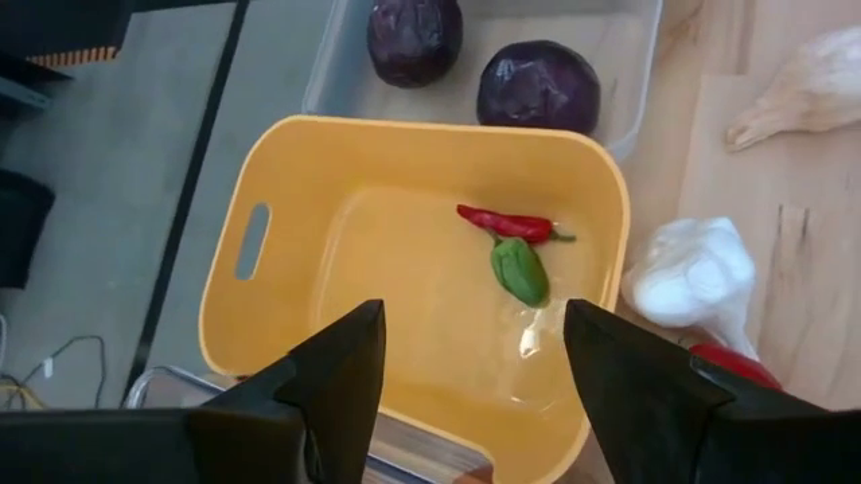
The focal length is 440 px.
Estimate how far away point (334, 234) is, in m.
0.303
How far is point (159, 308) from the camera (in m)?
1.560
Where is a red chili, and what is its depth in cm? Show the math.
Pixel: (509, 226)
Edges: (464, 219), (574, 237)
Span in pixels = √((574 - 464)² + (237 - 219)²) = 111 px
Real span ≈ 6.4 cm
Depth = focal length · real span / span in pixels = 440 · 6.4 / 111 = 25.4 cm
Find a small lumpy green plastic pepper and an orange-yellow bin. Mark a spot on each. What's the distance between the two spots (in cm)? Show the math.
Small lumpy green plastic pepper: pixel (518, 269), depth ≈ 23.5 cm
Orange-yellow bin: pixel (359, 182), depth ≈ 29.0 cm
Offset across the image ≈ 11.0 cm
Depth offset = 29.0 - 23.5 = 5.5 cm
Total distance = √(offset across the image² + depth offset²) = √(11.0² + 5.5²) = 12.3 cm
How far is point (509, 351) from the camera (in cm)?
24.7
